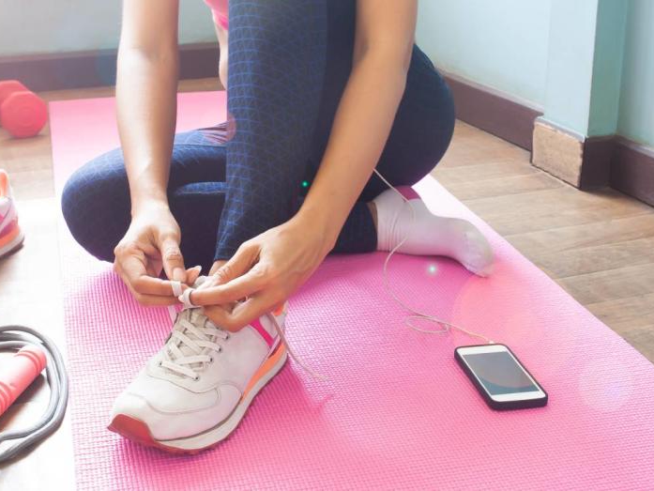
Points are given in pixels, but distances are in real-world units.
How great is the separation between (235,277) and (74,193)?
48 cm

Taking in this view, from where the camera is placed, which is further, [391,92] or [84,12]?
[84,12]

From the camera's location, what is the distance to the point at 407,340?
1.13 meters

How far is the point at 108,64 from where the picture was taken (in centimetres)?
300

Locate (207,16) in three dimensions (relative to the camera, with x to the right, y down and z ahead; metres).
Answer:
(-0.45, -0.87, 3.06)

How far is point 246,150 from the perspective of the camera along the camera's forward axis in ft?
3.10

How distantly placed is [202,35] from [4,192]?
1828 mm

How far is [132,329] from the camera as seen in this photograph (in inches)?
44.9

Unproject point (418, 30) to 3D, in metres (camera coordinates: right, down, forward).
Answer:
(0.31, -0.73, 2.77)

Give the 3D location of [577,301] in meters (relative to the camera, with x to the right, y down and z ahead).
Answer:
(0.38, 0.09, 1.25)

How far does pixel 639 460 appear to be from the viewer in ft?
2.92

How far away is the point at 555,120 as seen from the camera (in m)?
1.91

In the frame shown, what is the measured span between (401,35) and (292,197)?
9.6 inches

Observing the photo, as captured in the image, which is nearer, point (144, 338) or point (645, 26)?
point (144, 338)

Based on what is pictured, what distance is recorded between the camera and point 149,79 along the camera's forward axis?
107 cm

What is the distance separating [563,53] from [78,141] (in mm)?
1247

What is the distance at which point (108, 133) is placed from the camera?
2209 mm

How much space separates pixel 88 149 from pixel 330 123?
40.9 inches

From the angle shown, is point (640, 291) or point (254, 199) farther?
point (640, 291)

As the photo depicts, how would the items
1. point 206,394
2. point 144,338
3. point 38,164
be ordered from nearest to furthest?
1. point 206,394
2. point 144,338
3. point 38,164

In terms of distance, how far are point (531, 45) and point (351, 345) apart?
1.31 m

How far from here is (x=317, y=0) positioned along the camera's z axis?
1.02 meters

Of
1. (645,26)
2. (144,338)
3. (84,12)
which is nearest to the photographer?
(144,338)
